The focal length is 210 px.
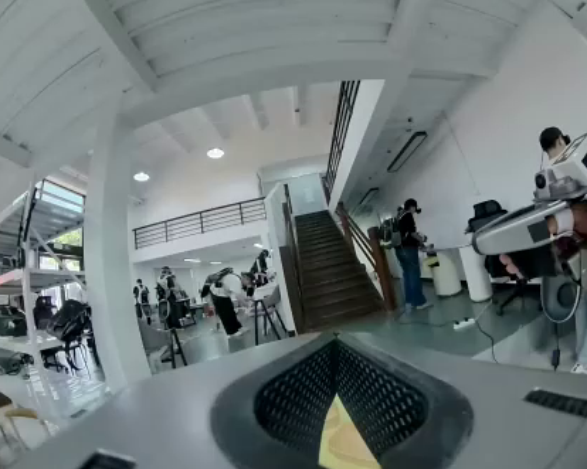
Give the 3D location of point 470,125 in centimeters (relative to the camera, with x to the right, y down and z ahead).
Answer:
(205.6, -133.3, 182.5)

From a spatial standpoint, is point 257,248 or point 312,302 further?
point 257,248

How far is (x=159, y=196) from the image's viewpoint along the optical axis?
6897mm

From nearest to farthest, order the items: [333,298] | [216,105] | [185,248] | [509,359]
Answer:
[509,359], [333,298], [216,105], [185,248]

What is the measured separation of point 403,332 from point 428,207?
7.391ft

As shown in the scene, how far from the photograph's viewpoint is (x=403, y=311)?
252.1cm

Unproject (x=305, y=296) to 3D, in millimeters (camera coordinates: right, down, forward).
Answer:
(182, 1042, 3505)

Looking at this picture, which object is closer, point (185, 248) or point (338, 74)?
point (338, 74)

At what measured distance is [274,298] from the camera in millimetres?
2950

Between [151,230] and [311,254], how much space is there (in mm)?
5637

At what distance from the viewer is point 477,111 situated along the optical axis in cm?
164.9

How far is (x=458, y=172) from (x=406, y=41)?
186.6 cm

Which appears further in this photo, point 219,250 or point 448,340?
point 219,250

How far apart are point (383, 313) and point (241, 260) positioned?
5592 millimetres

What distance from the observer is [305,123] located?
21.609 ft

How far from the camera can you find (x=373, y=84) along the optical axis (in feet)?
5.743

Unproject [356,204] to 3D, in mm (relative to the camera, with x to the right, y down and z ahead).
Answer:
(1695, -815, 5577)

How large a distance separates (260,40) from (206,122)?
5412mm

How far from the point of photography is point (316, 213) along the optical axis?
22.163 ft

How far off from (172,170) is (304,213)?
4.766 meters

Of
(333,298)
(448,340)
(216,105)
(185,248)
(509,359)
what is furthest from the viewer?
(185,248)

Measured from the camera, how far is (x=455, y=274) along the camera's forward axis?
7.901 feet

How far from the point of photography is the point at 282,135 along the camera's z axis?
22.577 ft
